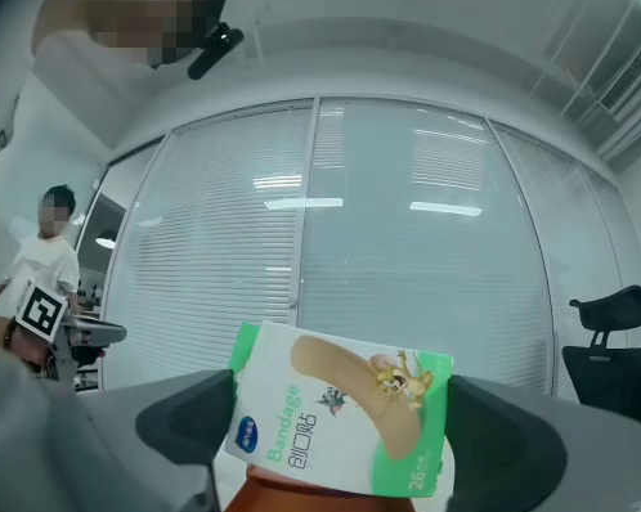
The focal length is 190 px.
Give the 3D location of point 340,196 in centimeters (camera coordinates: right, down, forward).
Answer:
(7.6, -23.5, 75.0)

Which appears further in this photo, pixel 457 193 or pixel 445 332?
pixel 457 193

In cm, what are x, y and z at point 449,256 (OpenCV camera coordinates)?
(45.9, -0.8, 61.1)

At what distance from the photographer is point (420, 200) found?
27.65 inches

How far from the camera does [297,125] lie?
0.97 metres

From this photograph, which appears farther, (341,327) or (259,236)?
(259,236)

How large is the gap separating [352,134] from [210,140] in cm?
83.7

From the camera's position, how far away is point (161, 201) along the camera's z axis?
0.92 metres

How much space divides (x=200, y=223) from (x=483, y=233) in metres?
1.19

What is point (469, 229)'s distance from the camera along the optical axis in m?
0.64

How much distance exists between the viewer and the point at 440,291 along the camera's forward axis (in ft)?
1.89

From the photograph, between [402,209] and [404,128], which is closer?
[402,209]

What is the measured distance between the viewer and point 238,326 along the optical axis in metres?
0.63

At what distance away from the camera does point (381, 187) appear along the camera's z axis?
74.2 cm

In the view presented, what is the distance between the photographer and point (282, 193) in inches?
31.52

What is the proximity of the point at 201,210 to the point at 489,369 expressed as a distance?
4.407 ft

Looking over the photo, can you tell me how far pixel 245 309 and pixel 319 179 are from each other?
58.4 cm

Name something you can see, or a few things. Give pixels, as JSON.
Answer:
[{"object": "black chair", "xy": [618, 369]}]
